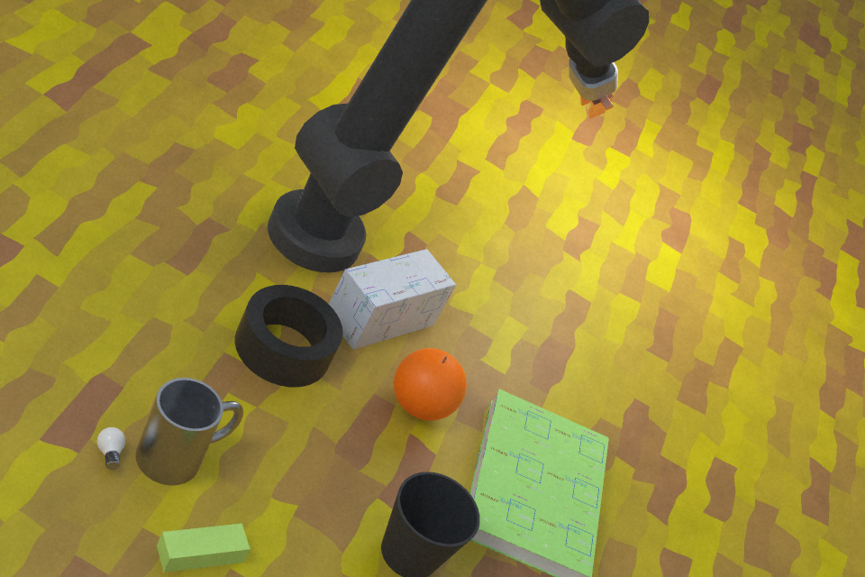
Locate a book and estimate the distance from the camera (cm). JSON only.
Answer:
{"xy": [539, 487], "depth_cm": 146.5}

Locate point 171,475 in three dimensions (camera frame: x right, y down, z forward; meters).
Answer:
(-0.262, 0.188, 1.290)

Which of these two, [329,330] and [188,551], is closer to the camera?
[188,551]

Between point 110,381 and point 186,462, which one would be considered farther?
point 110,381

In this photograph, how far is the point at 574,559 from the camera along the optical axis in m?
1.41

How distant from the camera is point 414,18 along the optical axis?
142.9 centimetres

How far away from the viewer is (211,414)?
130.0 centimetres

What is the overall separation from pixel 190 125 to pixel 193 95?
6.9 centimetres

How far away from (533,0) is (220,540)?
55.06 inches

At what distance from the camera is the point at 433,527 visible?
1368 millimetres

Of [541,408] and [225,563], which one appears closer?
[225,563]

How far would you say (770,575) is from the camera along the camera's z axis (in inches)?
60.74

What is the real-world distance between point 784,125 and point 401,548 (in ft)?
4.59

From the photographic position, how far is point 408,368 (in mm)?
1463

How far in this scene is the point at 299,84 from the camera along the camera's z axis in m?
1.88

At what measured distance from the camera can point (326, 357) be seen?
4.748 feet

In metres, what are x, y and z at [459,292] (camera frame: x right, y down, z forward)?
(0.035, 0.005, 1.688)

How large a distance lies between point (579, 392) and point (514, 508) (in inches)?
10.23
